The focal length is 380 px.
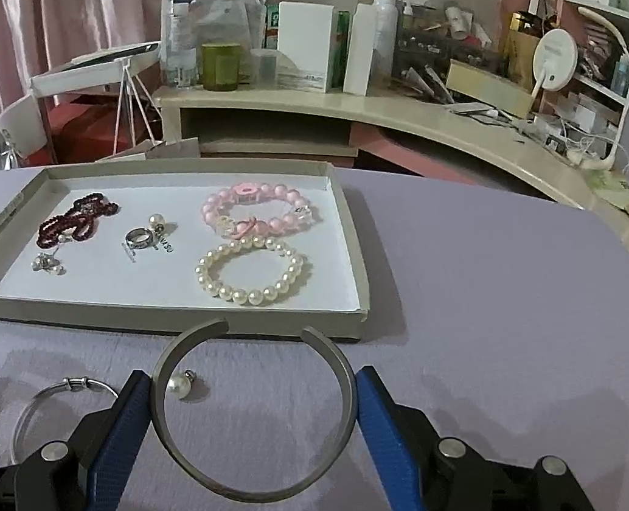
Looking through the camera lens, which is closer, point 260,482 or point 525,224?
point 260,482

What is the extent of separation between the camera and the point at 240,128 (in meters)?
0.73

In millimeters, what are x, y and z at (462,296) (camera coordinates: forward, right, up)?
(265, 111, -29)

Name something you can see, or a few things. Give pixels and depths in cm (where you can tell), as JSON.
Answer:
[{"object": "dark open cuff bangle", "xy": [255, 487]}, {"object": "chair", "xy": [36, 128], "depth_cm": 54.0}, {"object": "cluttered curved desk", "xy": [438, 128], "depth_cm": 63.8}, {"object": "pink bead bracelet", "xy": [255, 213]}, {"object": "ring", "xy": [138, 238]}, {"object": "pearl earring", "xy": [179, 387], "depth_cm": 17.5}]

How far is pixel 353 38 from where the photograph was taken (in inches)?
26.32

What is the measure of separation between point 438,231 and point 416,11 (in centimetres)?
76.6

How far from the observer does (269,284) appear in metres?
0.25

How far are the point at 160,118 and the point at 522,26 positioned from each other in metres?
1.04

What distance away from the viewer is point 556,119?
74.6 cm

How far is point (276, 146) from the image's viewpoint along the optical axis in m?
0.71

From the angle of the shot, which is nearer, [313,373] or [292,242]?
[313,373]

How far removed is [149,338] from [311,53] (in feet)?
2.18

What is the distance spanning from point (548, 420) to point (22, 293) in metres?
0.37

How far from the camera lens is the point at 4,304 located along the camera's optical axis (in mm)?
177

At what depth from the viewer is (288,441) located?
166 millimetres

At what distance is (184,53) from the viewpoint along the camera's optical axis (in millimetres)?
615

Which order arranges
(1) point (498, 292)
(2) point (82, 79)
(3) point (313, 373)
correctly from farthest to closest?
(2) point (82, 79) → (1) point (498, 292) → (3) point (313, 373)

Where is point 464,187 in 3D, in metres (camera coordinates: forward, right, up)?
(0.412, 0.178, 0.080)
